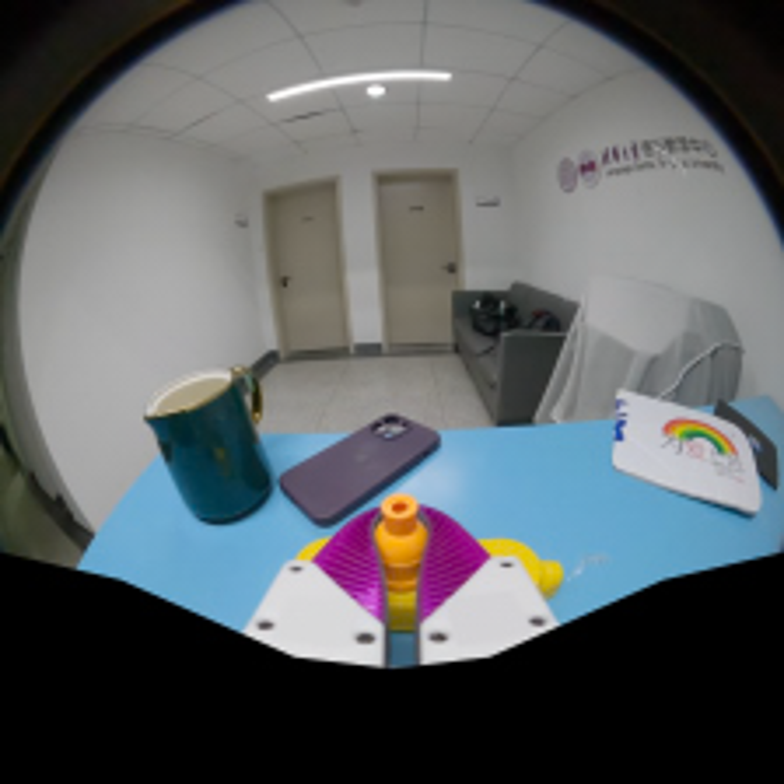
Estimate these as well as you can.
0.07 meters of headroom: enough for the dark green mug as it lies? no
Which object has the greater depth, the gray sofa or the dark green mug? the gray sofa
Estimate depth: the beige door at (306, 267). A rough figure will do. 3.22 meters
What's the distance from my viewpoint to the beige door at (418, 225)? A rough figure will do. 2.96 meters
